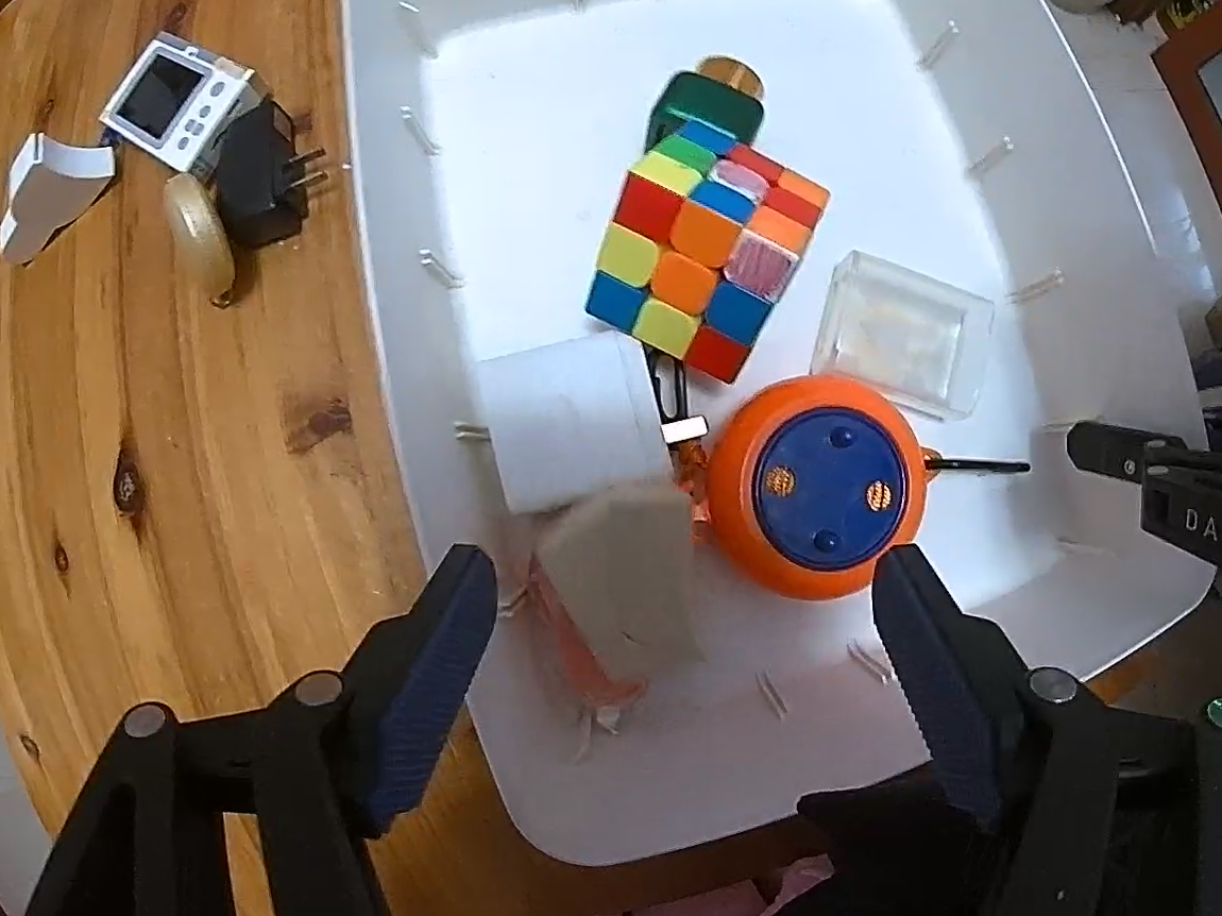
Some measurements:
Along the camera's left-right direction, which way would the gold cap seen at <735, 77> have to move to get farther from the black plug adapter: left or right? right
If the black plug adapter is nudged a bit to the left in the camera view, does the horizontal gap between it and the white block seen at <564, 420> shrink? no
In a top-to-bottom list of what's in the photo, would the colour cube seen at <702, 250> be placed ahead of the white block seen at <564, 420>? yes
